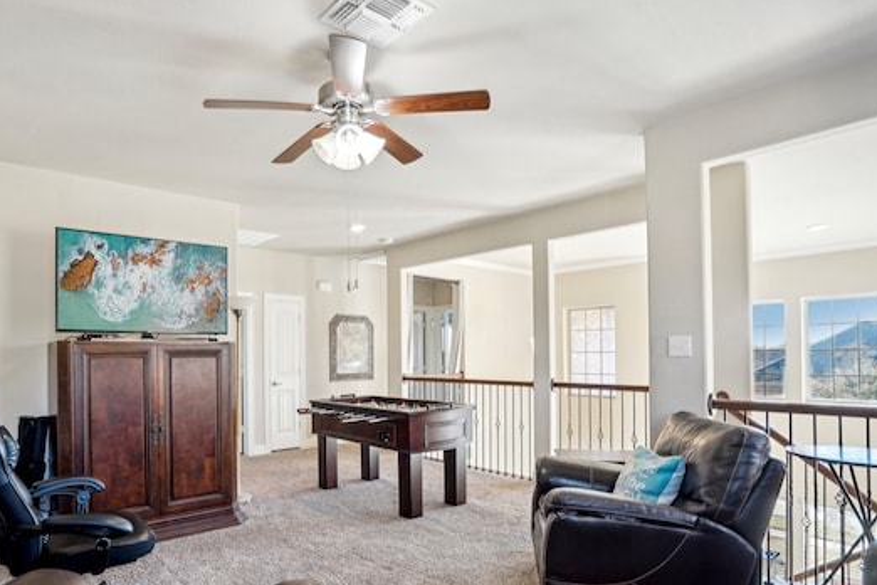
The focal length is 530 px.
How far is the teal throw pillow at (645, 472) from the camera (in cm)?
246.5
